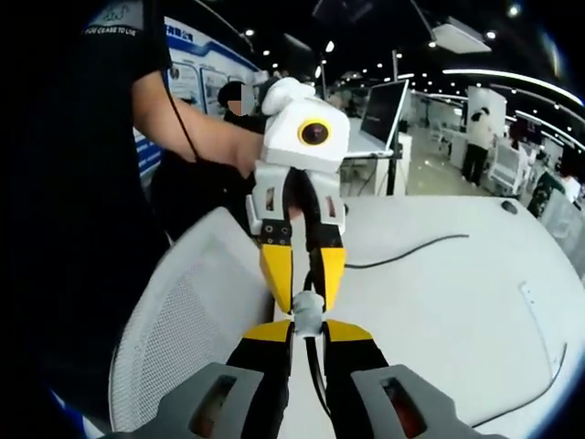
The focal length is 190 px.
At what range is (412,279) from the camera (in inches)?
12.76

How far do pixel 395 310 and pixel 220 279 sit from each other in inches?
11.52

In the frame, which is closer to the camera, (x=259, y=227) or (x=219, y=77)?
(x=259, y=227)

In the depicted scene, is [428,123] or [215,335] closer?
[215,335]

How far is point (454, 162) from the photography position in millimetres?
2769

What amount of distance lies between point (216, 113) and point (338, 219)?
2.782 metres

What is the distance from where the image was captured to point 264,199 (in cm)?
14.5

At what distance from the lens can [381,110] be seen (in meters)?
0.533

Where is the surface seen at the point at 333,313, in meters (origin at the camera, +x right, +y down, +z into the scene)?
(0.052, 0.141, 0.292)

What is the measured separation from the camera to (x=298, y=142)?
0.147 meters

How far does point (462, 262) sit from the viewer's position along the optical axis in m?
0.330

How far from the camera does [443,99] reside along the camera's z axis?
3311mm

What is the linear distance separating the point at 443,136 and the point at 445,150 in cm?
32.0

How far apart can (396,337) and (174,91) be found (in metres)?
2.271

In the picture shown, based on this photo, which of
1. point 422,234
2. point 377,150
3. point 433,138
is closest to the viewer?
point 422,234

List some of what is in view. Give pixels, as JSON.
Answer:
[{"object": "thin black cable", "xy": [315, 367]}]

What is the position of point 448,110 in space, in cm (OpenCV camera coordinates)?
(377.6, -301.3, 318.8)

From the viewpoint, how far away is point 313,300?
0.392ft
